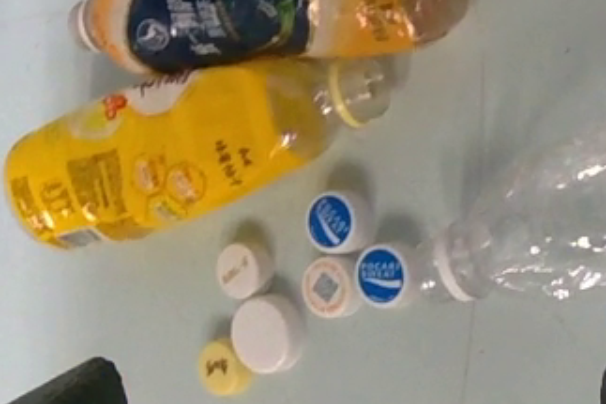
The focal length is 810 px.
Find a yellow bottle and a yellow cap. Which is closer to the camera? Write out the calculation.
Yellow bottle: pixel (188, 139), depth: about 38.7 cm
Yellow cap: pixel (226, 378), depth: about 42.8 cm
Compare the depths: 38.7 < 42.8
Answer: yellow bottle
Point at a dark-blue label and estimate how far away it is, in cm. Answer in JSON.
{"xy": [220, 2], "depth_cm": 36.0}
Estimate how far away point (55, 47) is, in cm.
50.4
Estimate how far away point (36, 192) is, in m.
0.424
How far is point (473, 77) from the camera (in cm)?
35.5
